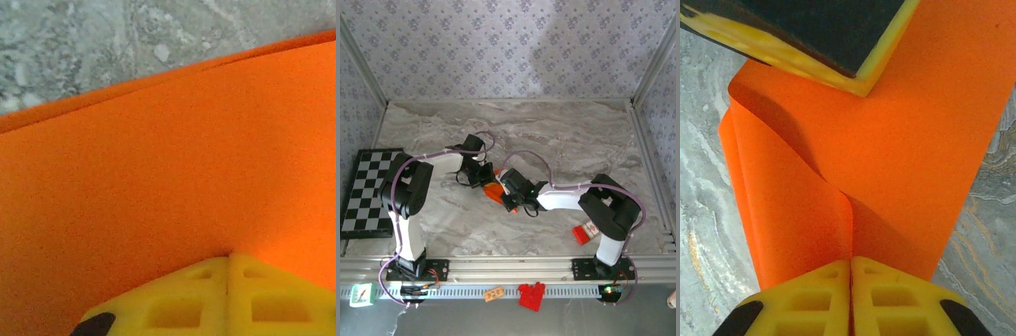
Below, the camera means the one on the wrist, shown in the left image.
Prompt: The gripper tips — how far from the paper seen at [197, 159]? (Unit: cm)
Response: Looks like 4.0 cm.

